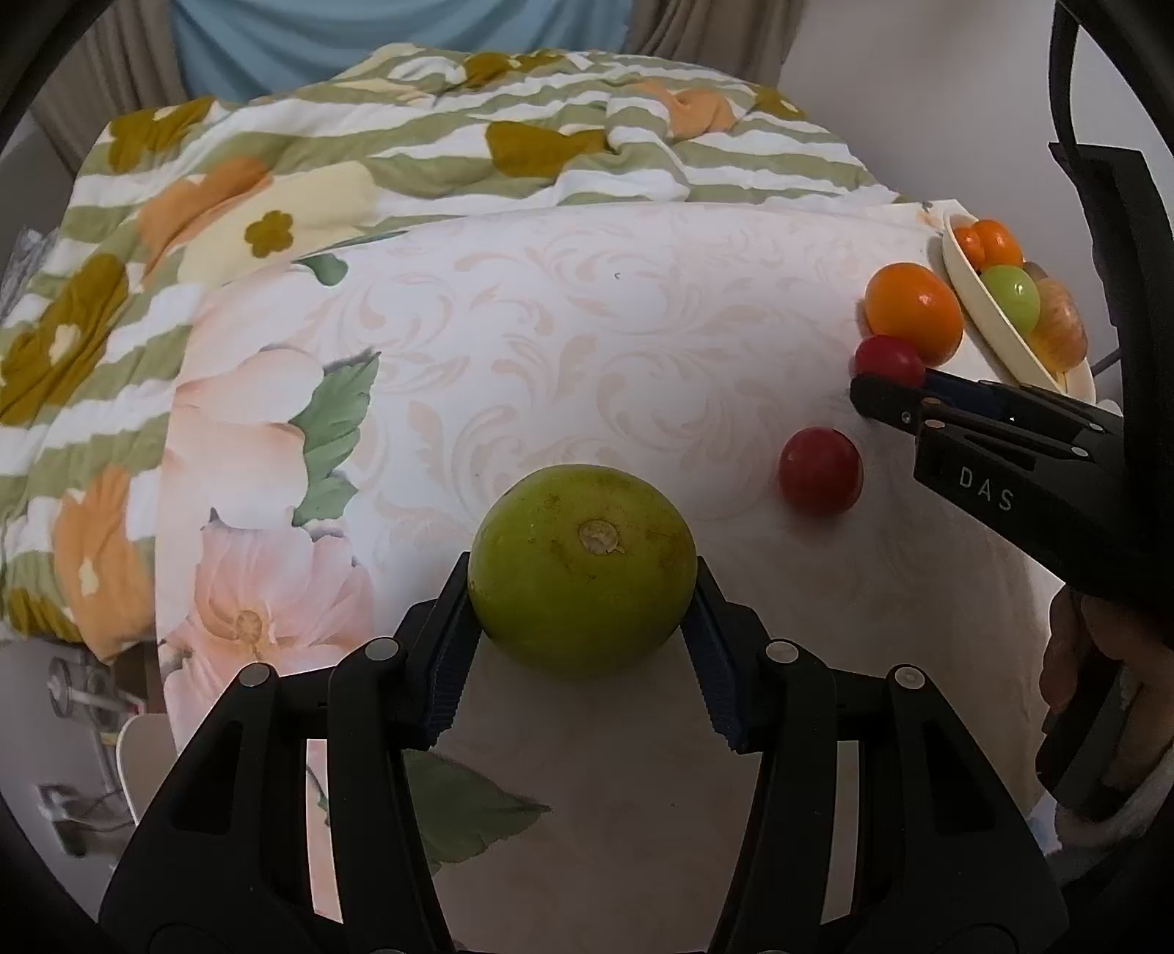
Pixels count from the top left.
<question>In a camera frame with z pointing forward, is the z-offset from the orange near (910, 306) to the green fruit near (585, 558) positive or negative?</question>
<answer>Negative</answer>
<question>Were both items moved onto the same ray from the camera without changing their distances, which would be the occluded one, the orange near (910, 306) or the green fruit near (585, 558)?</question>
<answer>The orange</answer>
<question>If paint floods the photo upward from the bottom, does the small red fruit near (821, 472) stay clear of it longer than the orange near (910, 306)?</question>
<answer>No</answer>
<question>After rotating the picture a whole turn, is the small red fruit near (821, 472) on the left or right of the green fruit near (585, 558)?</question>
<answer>Right</answer>
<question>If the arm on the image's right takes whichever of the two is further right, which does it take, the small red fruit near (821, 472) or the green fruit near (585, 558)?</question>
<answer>The small red fruit</answer>
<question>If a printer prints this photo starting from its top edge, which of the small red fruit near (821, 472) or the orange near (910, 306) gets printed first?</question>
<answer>The orange</answer>
